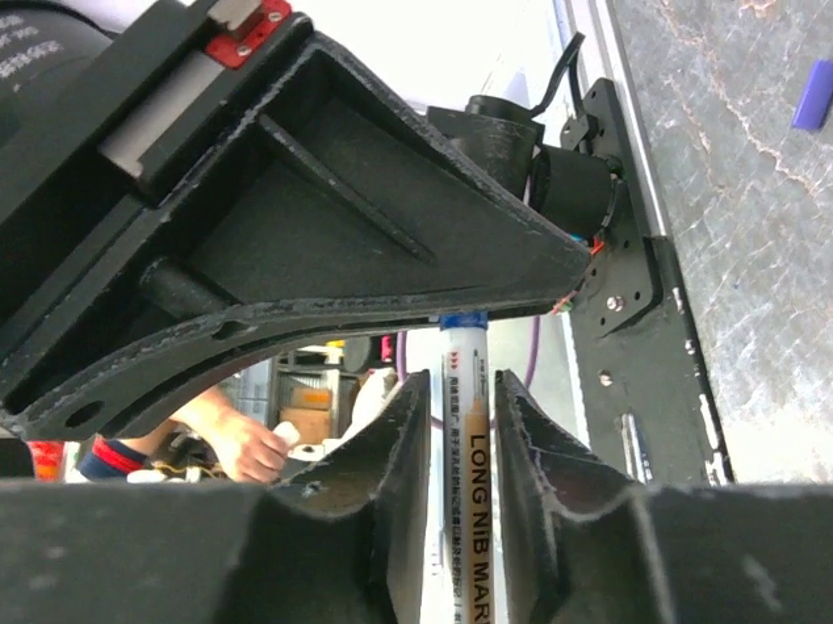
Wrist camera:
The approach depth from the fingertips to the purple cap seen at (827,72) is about 6.8 in.
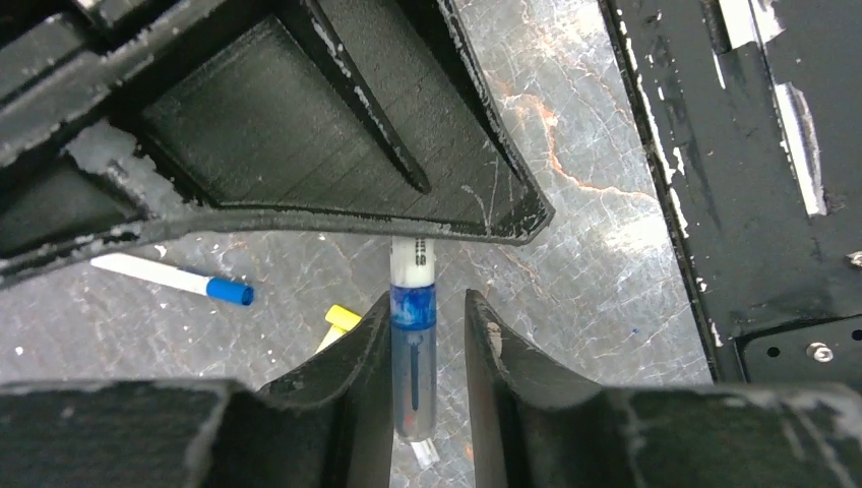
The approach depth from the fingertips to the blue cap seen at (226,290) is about 3.9 in.
